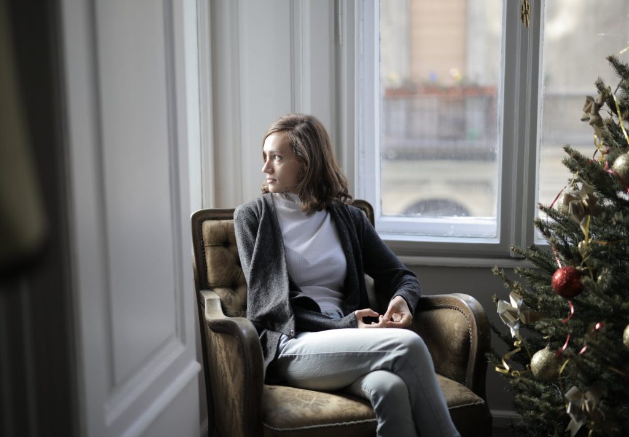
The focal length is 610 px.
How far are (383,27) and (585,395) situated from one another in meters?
1.67

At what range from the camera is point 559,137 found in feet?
7.79

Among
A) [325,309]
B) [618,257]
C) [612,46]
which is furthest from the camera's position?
[612,46]

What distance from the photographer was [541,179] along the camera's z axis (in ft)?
7.92

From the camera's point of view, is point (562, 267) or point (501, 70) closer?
point (562, 267)

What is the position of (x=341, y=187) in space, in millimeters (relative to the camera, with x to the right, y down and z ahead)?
(91, -105, 2076)

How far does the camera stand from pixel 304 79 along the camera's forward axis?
2436 millimetres

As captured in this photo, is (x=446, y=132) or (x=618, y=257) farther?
(x=446, y=132)

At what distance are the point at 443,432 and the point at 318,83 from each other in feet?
4.73

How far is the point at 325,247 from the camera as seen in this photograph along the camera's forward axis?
196 cm

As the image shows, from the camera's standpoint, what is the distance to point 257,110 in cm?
246

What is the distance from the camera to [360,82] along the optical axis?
98.3 inches

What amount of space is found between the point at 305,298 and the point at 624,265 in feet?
2.77

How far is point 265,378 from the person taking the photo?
5.72 feet

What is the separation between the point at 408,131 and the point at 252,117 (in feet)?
2.12

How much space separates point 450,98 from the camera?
2.47 metres

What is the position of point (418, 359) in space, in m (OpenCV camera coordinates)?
(0.27, 0.36, 1.57)

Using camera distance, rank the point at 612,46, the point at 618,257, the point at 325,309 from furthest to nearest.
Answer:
the point at 612,46 → the point at 325,309 → the point at 618,257

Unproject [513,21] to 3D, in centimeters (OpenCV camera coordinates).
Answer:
(75, -74, 228)

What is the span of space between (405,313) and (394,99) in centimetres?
104

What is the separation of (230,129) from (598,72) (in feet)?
4.71

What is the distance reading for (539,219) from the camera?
1.65 metres

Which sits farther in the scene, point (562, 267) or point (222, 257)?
point (222, 257)
